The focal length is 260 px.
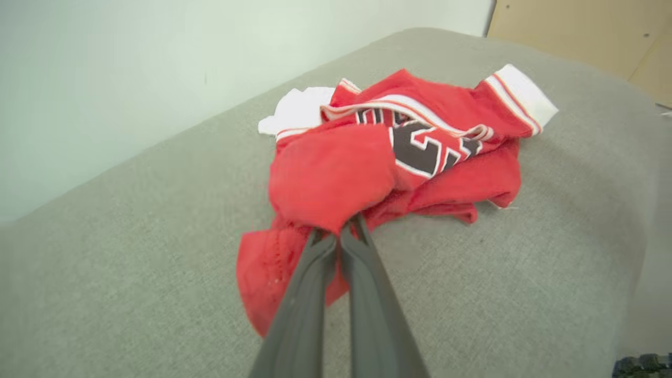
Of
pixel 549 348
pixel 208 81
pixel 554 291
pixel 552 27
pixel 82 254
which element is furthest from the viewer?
pixel 552 27

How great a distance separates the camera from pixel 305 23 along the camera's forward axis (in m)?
0.530

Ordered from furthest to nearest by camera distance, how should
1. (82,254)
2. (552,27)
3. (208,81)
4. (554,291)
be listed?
(552,27), (208,81), (82,254), (554,291)

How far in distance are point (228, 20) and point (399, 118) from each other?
1.323 feet

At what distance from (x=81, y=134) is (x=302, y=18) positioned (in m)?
0.446

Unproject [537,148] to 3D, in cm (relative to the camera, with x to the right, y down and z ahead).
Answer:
(21.3, -5.3, 26.1)

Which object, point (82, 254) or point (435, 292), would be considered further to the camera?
point (82, 254)

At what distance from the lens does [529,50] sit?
1.407 feet

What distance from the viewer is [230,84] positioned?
0.480 m

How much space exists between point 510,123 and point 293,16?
470mm

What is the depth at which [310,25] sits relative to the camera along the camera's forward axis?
1.770 ft

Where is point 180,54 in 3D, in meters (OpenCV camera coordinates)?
(-0.251, -0.235, 0.402)

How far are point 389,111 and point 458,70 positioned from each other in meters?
0.251

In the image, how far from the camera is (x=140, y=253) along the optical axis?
19.7 cm

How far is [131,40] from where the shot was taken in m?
0.351

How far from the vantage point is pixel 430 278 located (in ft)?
0.580

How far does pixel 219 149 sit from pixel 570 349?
34.2cm

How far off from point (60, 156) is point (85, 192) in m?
0.172

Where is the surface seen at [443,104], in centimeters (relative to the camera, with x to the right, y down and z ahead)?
(10.0, -8.8, 23.5)

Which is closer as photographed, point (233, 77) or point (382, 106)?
point (382, 106)

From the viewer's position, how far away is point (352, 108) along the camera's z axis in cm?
21.5

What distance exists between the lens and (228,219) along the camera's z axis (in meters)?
0.213

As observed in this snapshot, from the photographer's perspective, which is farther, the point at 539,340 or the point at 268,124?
the point at 268,124
